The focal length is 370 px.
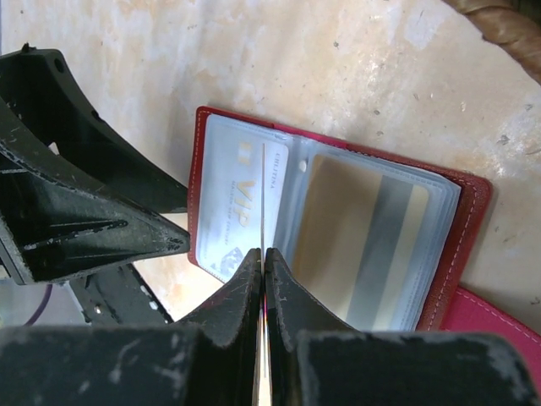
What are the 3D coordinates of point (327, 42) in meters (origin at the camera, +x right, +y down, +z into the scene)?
(0.025, -0.071, 0.162)

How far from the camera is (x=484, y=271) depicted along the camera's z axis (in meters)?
0.130

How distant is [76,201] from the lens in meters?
0.181

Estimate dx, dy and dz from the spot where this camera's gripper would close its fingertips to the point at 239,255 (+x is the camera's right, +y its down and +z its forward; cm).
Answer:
(-1.5, 0.8, 5.7)

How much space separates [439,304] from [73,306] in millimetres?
412

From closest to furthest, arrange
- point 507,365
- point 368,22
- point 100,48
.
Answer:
1. point 507,365
2. point 368,22
3. point 100,48

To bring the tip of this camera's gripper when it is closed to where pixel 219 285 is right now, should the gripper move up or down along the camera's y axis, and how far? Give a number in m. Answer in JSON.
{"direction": "down", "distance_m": 0.032}

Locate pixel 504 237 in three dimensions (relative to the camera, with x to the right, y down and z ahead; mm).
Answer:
(81, 12, 125)

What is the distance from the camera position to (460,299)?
0.134m

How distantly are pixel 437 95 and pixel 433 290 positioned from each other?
0.240ft

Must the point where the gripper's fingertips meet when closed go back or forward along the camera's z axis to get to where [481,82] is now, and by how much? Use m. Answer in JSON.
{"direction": "back", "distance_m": 0.025}

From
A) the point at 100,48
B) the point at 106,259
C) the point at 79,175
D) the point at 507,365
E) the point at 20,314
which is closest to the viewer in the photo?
the point at 507,365

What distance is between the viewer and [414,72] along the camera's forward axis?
138mm

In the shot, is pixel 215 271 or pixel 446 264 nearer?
pixel 446 264

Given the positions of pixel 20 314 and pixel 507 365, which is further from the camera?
pixel 20 314

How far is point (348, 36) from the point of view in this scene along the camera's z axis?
154 mm

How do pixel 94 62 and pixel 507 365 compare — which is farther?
pixel 94 62

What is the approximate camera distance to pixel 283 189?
17.8 cm

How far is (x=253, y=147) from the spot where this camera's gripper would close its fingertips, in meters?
0.063

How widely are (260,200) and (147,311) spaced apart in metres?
0.182

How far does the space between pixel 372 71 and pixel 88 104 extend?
0.524 ft

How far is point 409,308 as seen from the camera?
5.56 inches

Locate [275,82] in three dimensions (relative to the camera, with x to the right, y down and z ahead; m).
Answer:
(0.003, -0.061, 0.184)

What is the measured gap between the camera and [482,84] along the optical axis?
12.3 cm

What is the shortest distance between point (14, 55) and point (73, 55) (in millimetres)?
183

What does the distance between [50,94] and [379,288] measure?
0.634 ft

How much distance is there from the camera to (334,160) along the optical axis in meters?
0.159
